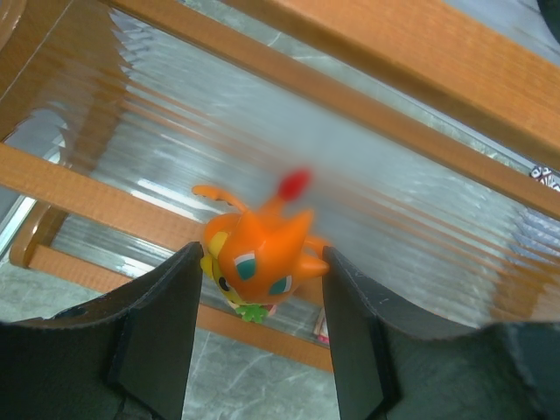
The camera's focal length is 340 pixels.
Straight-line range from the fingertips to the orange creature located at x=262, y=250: 19mm.
